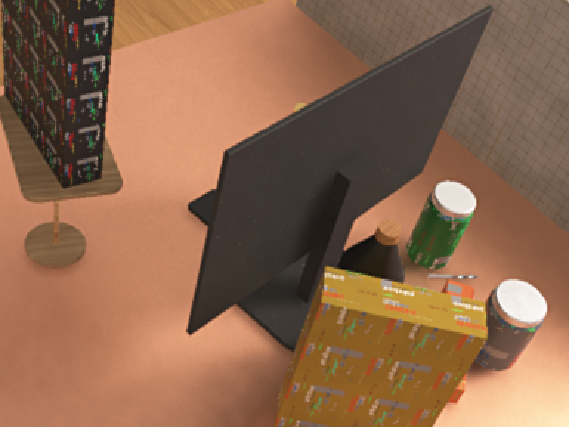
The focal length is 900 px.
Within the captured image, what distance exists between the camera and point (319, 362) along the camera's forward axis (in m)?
1.129

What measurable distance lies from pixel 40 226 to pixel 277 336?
40.1 cm

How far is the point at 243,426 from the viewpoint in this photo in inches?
48.76

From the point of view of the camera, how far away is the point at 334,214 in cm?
126.0

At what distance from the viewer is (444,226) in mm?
1436

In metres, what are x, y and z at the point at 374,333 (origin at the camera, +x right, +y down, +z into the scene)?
(0.109, 0.144, 1.075)

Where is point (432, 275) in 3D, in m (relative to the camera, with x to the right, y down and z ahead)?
(0.248, 0.104, 1.497)

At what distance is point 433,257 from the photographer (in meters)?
1.488

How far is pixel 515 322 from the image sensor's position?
1308mm

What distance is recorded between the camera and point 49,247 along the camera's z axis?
137.6 cm

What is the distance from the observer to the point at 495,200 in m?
1.674

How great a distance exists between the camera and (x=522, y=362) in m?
1.417

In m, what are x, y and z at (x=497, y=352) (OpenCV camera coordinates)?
(0.324, 0.212, 1.356)
